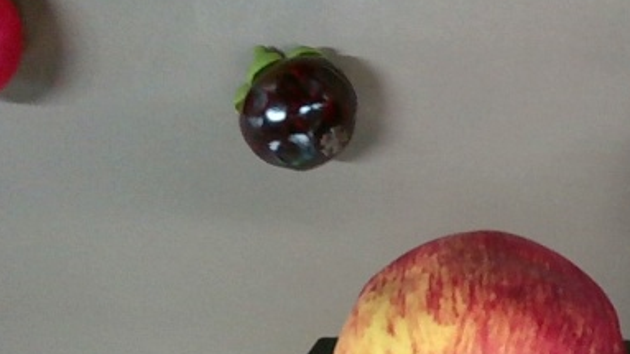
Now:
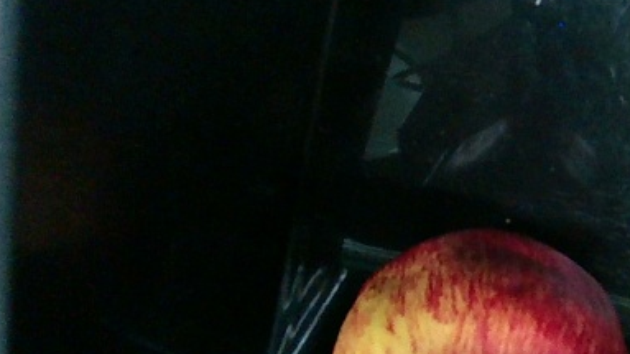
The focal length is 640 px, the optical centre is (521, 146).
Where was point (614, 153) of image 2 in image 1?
out of view
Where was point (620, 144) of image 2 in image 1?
out of view
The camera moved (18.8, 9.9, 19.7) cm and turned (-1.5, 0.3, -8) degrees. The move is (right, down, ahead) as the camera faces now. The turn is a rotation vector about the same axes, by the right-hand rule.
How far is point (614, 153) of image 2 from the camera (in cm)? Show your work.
Match in image 1: out of view, so can't triangulate
Depth ≈ 18.0 cm
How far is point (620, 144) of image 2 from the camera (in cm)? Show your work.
Match in image 1: out of view, so can't triangulate
Depth ≈ 17.9 cm
